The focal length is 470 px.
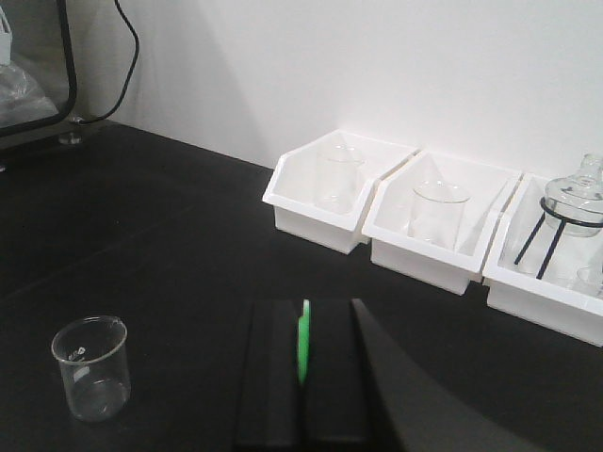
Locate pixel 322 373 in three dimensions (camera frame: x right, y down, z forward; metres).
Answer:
(0.004, 0.031, 0.089)

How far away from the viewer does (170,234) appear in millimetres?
687

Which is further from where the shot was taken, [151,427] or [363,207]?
[363,207]

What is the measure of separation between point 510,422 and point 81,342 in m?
0.392

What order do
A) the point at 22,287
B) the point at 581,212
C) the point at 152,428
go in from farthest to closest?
the point at 22,287 → the point at 581,212 → the point at 152,428

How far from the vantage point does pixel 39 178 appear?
2.722 feet

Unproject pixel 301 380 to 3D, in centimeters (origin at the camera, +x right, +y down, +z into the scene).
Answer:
(0.0, 3.1, 8.7)

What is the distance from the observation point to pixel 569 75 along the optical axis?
24.71 inches

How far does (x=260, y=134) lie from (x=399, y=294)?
18.88 inches

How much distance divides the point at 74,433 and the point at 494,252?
1.520ft

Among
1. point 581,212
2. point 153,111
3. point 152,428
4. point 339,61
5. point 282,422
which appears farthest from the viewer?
point 153,111

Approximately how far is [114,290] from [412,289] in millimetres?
370

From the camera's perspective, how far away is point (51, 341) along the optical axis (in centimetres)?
48.2

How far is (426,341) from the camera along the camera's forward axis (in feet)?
1.700

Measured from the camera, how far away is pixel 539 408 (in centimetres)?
44.7

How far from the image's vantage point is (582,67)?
2.021 feet

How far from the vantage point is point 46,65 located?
2.940 ft

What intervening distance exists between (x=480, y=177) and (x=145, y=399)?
0.564 metres

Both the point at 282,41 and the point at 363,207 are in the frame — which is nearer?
the point at 363,207

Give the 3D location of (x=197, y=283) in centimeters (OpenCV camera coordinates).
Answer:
(-13.0, 9.0, 58.4)

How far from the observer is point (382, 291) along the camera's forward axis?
1.948 ft

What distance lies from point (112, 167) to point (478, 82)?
2.185ft

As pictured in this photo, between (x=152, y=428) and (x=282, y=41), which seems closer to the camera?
(x=152, y=428)
